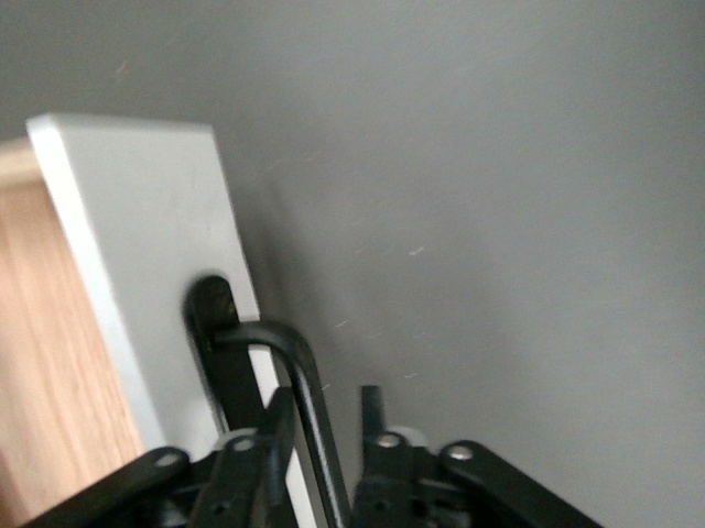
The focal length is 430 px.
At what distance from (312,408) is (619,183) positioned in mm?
231

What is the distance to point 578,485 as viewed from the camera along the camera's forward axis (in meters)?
0.32

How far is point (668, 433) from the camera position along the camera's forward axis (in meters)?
0.30

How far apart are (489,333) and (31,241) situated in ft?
0.89

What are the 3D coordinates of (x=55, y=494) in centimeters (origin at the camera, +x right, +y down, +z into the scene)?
(-16.9, 12.7, 23.9)

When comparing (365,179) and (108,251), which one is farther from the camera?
(365,179)

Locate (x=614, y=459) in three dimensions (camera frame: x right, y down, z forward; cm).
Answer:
(19.0, 14.0, 31.1)

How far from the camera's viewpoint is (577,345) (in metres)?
0.29

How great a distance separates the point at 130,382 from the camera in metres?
0.12

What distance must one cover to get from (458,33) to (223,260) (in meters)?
0.20

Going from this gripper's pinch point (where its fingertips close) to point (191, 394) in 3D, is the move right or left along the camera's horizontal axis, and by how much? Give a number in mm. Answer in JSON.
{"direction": "left", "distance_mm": 44}

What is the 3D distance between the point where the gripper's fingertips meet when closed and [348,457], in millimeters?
209

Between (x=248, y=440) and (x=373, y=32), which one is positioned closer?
(x=248, y=440)

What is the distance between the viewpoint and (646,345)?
284 mm

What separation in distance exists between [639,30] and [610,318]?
0.569 feet

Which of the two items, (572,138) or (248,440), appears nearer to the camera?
(248,440)

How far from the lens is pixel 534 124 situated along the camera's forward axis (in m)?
0.26

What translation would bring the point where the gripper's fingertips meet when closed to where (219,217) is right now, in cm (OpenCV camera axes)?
(-4.7, -8.4, 1.4)

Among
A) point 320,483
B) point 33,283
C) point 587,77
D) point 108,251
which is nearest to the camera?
point 108,251

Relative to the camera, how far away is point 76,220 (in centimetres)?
11.0

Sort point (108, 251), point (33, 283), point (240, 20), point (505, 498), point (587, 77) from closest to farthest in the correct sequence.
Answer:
point (505, 498), point (108, 251), point (33, 283), point (587, 77), point (240, 20)

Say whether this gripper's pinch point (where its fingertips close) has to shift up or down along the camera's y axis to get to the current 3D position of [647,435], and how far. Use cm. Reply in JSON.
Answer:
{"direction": "down", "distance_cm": 5.7}

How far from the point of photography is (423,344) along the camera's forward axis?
313 mm

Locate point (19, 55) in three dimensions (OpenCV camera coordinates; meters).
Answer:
(-0.241, -0.153, 0.305)

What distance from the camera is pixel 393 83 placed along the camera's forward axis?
267 mm

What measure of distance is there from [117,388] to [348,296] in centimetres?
15.7

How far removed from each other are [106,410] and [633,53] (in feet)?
1.13
